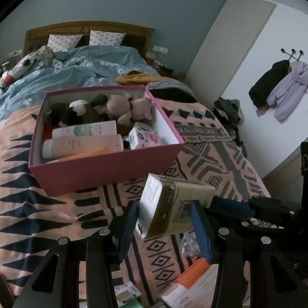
For this photo, is the tissue pack @ (176, 208) or the pink box @ (107, 169) closer to the camera?
The tissue pack
Check which of the patterned blanket @ (46, 213) and pixel (165, 246) is farther from the camera.
Pixel (165, 246)
how far away is pixel (261, 118) from the camera in this shot
Round it.
49 inches
If you stretched a string from the tissue pack @ (176, 208) straight to the patterned blanket @ (46, 213), how long would it be? Round it.
10 inches
Going by depth from the camera, is pixel (192, 255) the nearer one relative to pixel (229, 73)?
Yes
Let me know whether pixel (268, 168) is farther from the camera than 70 inches.
No
What is the distance between pixel (229, 73) and the pink box @ (107, 169), measured point to point? Round it.
77 inches
Distance of pixel (204, 53) relative to pixel (268, 168)? Round it.
73 inches
